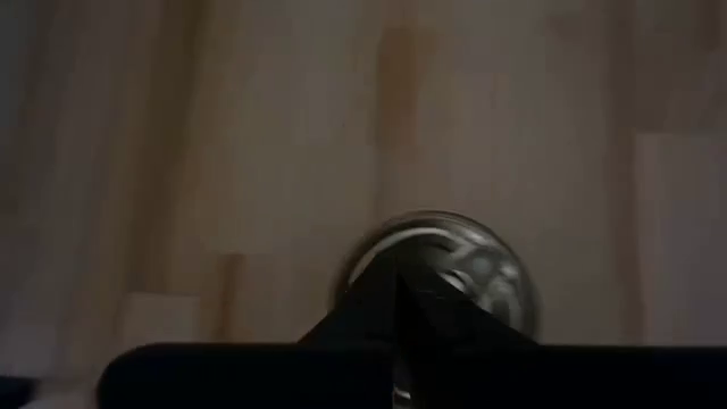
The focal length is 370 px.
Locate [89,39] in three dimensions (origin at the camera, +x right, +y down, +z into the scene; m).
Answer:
(-0.178, -0.109, 0.234)

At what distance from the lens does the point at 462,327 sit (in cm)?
6.3

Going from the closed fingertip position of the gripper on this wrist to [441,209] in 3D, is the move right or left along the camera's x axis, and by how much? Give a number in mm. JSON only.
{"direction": "right", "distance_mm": 31}

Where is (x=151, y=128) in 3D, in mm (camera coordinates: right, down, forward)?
(-130, -48, 222)

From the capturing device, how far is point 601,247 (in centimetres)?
19.4

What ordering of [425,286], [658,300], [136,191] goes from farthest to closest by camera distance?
[136,191] → [658,300] → [425,286]

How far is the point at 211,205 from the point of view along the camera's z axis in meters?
0.212

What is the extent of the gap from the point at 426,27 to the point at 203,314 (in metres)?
0.210

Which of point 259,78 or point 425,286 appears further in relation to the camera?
point 259,78

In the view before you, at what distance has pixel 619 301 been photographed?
18.9cm

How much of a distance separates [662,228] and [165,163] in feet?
0.922

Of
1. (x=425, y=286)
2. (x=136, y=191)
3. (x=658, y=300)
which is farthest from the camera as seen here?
(x=136, y=191)

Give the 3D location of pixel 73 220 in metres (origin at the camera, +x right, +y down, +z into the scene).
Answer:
(-0.175, 0.008, 0.217)

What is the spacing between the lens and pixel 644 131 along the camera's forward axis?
0.201 meters

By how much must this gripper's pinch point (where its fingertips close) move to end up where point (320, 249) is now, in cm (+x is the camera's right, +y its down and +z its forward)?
(-3.5, 0.4, 9.5)

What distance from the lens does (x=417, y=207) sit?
8.02 inches

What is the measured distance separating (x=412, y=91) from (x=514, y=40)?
0.067 metres

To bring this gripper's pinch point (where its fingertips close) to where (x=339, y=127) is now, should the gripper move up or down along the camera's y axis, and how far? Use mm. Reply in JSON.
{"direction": "up", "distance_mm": 65}

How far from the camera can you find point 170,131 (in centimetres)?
22.1

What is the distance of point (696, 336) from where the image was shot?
0.184 metres

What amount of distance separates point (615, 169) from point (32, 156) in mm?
344

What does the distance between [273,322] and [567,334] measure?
0.155 m

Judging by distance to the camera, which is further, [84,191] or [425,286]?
[84,191]

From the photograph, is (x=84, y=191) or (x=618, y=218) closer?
(x=618, y=218)

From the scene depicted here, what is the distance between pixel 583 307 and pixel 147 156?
26.0cm

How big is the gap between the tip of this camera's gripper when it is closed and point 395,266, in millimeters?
16

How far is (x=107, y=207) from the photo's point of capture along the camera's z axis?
217mm
